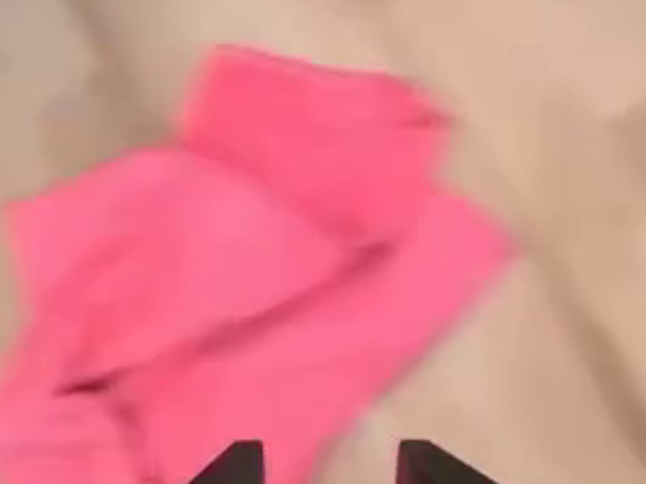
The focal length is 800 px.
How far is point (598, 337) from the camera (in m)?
0.328
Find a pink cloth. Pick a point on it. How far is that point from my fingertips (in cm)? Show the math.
Where the fingertips would meet: pixel (346, 473), depth ≈ 10.9 cm
Pink cloth: pixel (222, 291), depth ≈ 36.1 cm
Forward = object depth - fingertip depth = 36.1 - 10.9 = 25.2 cm
Right of the fingertips ≈ -3.2 cm
Down from the fingertips ≈ -3.9 cm
Distance = √(forward² + right² + down²) = √(25.2² + (-3.2)² + (-3.9)²) = 25.7 cm
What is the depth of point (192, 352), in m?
0.368
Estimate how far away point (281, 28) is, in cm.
38.0
